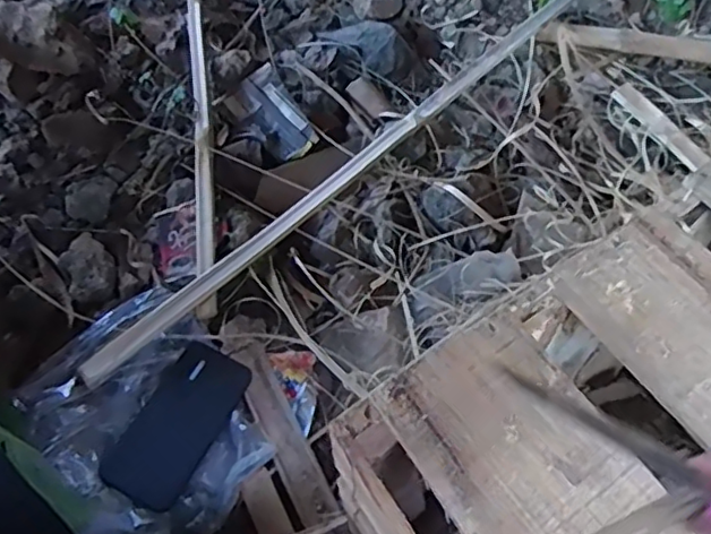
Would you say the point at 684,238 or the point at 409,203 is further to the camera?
the point at 409,203

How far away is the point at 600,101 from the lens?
882 millimetres

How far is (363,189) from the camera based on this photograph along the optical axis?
835 mm

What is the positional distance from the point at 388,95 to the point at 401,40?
3.70 inches

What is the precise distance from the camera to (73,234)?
785 millimetres

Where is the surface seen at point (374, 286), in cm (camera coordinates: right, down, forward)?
(2.2, 2.1, 74.4)

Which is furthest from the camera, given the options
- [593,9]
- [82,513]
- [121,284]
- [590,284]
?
[593,9]

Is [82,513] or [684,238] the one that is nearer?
[684,238]

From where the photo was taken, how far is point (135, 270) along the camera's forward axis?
0.762 m

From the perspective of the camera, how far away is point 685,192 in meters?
0.398

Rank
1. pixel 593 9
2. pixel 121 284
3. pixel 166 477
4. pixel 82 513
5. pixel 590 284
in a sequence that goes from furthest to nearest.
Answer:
pixel 593 9 → pixel 121 284 → pixel 166 477 → pixel 82 513 → pixel 590 284

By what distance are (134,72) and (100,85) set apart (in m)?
0.051

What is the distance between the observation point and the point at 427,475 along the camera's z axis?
316 millimetres

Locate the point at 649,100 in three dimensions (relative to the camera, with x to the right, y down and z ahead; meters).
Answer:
(0.404, -0.230, 0.874)

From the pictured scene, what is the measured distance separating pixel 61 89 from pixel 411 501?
0.703 m

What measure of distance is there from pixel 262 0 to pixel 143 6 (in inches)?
6.87

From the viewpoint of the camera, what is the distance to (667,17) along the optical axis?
0.949 m

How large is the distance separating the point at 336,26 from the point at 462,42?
0.187 meters

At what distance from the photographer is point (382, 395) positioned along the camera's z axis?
33.5cm

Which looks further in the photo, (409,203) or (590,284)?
(409,203)

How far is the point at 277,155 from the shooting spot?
2.719 feet

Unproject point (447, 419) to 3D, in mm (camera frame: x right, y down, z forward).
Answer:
(46, 75, 328)

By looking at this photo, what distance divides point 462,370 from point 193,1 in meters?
0.753
